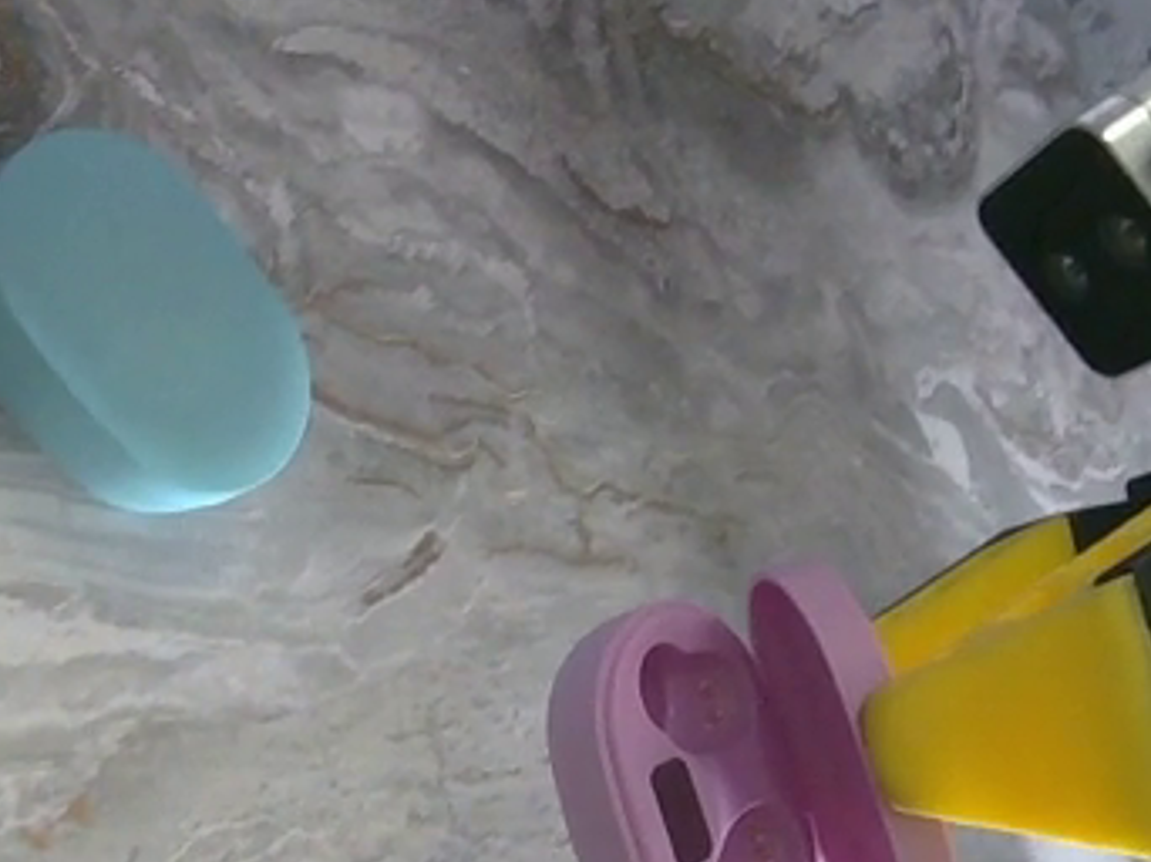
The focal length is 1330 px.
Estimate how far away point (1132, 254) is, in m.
0.217
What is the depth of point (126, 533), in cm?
21.0
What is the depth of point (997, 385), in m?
0.460
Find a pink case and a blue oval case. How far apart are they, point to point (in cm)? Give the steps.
Pink case: at (715, 779), depth ≈ 19.5 cm
Blue oval case: at (109, 308), depth ≈ 18.6 cm
Offset across the image ≈ 11.0 cm
Depth offset = 19.5 - 18.6 = 0.9 cm
Distance = √(offset across the image² + depth offset²) = √(11.0² + 0.9²) = 11.0 cm
